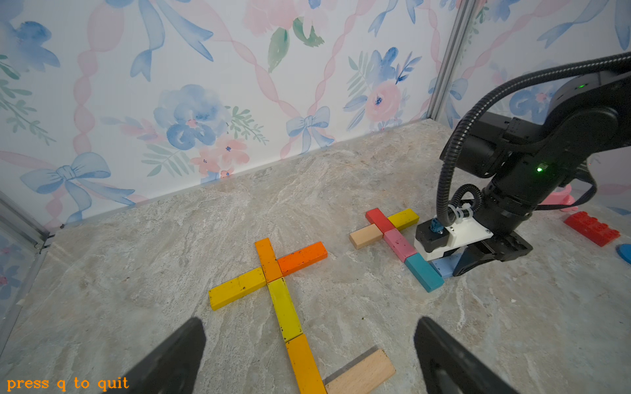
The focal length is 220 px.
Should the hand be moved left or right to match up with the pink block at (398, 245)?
Pretty sure it's right.

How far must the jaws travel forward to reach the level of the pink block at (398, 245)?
About 270 millimeters, forward only.

